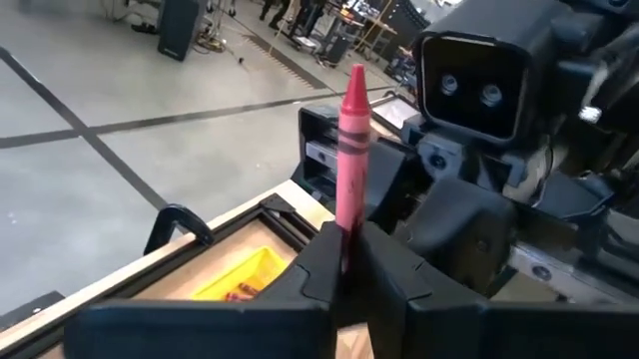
Q: Specify the displacement of the fingertips to the pink crayon near (348, 150), resolved along the gripper's left-right, up-down and forward-back axes. Report lengths in cm.
A: left 0.3 cm, up 3.3 cm and back 1.0 cm
